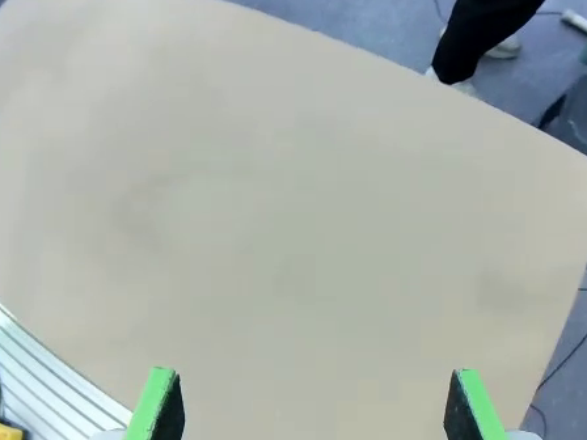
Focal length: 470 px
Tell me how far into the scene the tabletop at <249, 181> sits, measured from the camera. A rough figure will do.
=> 25 in
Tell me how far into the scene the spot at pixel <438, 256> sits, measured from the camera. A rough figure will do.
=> 23 in
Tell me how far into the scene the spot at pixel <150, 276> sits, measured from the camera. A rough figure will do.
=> 24 in
